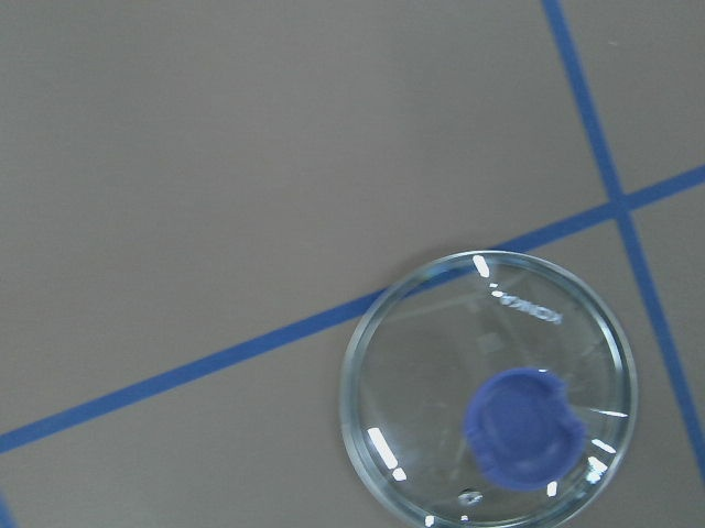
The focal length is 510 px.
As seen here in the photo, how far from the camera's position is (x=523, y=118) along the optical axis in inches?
11.74

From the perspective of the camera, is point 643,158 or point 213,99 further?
point 643,158

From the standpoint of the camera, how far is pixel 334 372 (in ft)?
0.986

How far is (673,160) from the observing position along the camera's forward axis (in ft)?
1.009

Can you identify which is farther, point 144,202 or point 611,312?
point 611,312

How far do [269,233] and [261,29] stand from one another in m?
0.113

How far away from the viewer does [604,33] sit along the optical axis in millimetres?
299

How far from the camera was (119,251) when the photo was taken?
0.286 metres

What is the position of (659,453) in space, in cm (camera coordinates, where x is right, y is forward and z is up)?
(19.2, 31.9, -11.8)

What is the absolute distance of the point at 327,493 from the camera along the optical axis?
305mm

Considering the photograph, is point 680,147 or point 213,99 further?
point 680,147

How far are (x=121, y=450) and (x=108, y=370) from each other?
4.8 cm

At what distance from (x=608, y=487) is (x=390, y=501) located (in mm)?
137

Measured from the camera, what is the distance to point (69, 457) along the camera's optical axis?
11.51 inches

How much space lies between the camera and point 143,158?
0.283 metres

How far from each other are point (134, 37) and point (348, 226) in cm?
15.5

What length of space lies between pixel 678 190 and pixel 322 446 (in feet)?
0.866

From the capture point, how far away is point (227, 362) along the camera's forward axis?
0.970 feet

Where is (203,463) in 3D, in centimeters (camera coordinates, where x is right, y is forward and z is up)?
(-8.7, 29.9, -11.6)

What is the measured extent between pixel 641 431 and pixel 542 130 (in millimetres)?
196

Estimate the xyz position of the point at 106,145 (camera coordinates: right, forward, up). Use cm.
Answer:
(-13.5, 28.1, 6.6)
